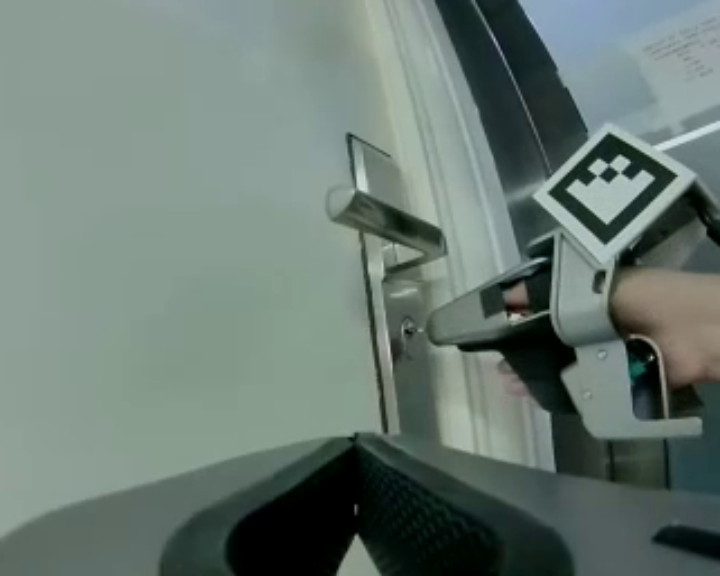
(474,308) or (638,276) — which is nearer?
(638,276)

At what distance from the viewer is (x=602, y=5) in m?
0.551

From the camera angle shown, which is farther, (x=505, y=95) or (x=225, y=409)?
(x=505, y=95)

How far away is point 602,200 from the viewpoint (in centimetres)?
15.1

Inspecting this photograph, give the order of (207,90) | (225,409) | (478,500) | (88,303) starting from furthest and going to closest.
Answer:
1. (207,90)
2. (225,409)
3. (88,303)
4. (478,500)

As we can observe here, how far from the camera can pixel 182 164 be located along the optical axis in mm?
185

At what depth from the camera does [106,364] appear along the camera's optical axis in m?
0.133

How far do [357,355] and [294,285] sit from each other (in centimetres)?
7.4

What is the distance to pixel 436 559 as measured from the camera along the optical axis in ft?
0.232

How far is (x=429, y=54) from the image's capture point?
1.477 feet

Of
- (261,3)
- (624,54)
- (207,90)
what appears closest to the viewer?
(207,90)

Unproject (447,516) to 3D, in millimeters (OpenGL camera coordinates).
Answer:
(20, -53, -69)

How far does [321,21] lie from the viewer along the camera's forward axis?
338mm

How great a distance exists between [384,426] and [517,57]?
88.9cm

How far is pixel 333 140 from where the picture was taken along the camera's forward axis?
29.9cm

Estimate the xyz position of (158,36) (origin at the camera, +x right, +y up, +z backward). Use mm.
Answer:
(-141, 176, -182)

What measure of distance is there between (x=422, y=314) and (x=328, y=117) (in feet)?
0.688

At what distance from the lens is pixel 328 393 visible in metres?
0.229

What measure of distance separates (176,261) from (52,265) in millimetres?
63

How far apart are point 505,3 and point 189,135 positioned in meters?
0.997

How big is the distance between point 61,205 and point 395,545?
196 mm

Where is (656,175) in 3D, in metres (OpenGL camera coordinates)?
(0.146, 0.053, -0.132)

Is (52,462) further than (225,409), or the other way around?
(225,409)
